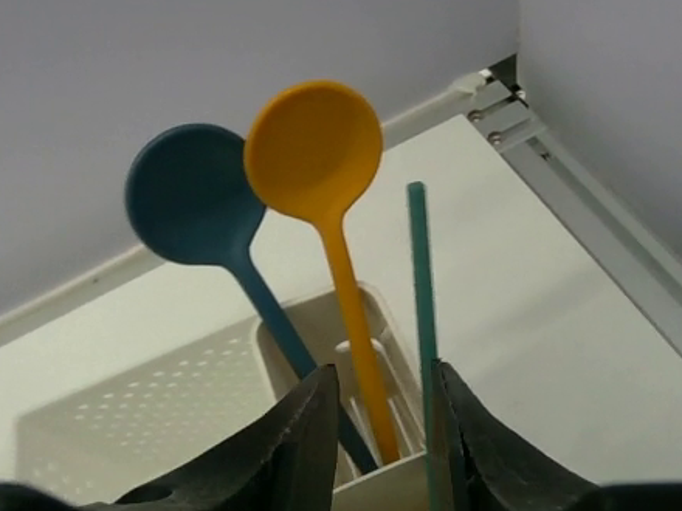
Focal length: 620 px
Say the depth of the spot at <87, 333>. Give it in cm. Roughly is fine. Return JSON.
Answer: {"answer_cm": 42}
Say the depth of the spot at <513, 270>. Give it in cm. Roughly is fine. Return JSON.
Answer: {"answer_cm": 36}
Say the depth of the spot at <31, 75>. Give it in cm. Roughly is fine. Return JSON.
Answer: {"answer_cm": 36}
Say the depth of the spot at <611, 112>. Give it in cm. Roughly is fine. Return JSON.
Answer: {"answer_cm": 38}
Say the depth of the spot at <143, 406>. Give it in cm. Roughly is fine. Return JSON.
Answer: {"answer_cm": 29}
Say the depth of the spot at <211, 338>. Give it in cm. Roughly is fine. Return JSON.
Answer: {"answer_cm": 27}
